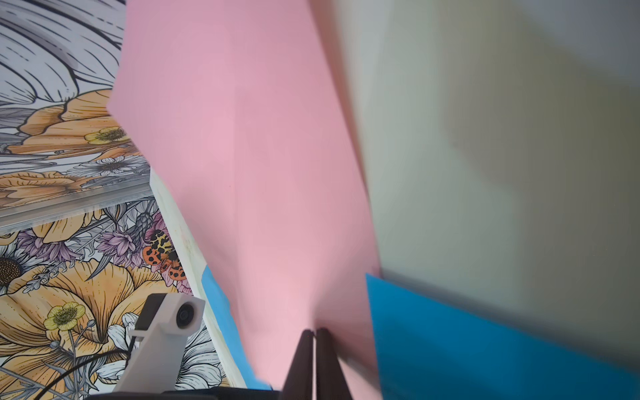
Is point (100,117) less than 20 cm away from where the picture was taken? (Y/N)
N.

Point (229,169) farther than point (346,252) by?
Around 2.5 cm.

What's the depth to point (363,166)?
Around 5.5 cm.

From where this photo was taken, how far away is point (277,175)?
Around 7.4 cm.

